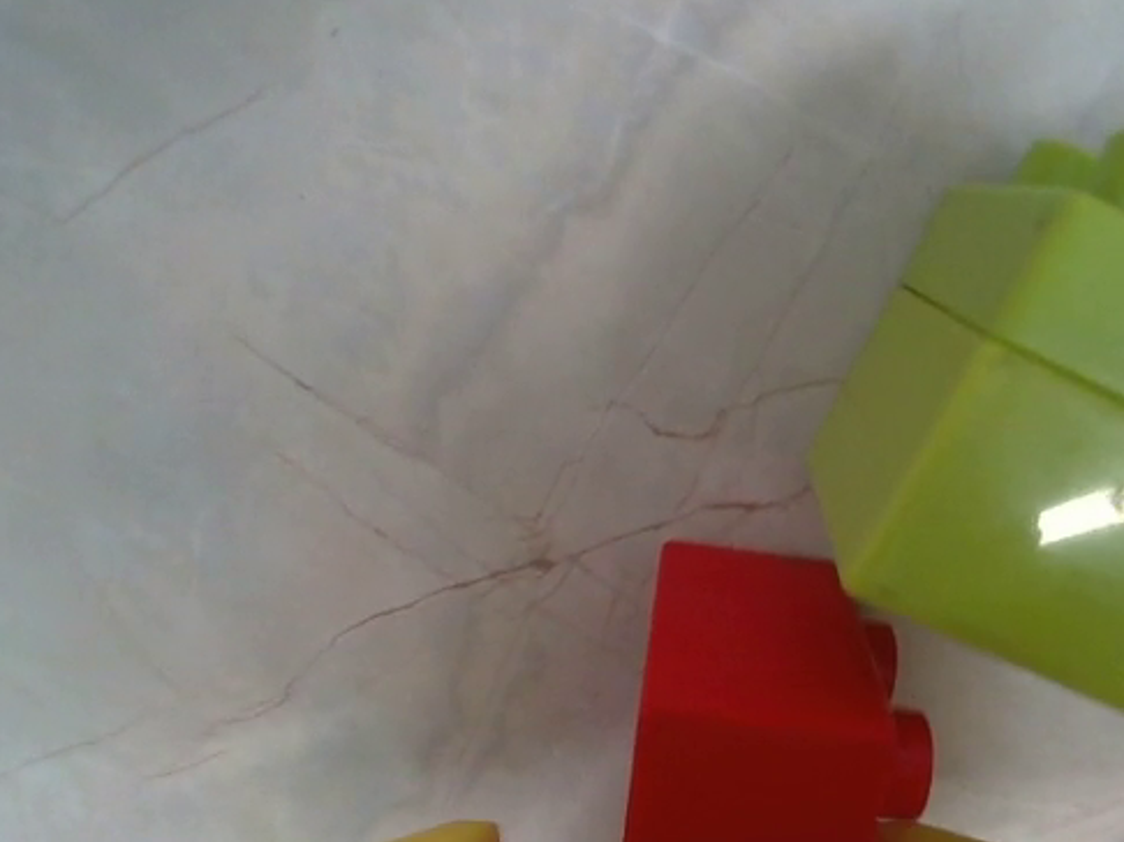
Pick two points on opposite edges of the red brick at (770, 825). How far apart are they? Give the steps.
Physical span ≈ 1.9 cm
Endpoints: (629, 808), (879, 838)
Span in pixels = √((879 − 629)² + (838 − 808)²) = 252 px
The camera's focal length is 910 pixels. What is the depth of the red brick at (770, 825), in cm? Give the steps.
Distance from the camera = focal length × physical span / span in pixels = 910 × 1.9 / 252 = 6.9 cm
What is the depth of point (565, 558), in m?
0.096
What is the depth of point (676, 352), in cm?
8.8
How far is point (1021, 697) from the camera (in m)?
0.100
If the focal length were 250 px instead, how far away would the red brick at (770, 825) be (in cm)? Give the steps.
Distance from the camera = focal length × physical span / span in pixels = 250 × 1.9 / 252 = 1.9 cm
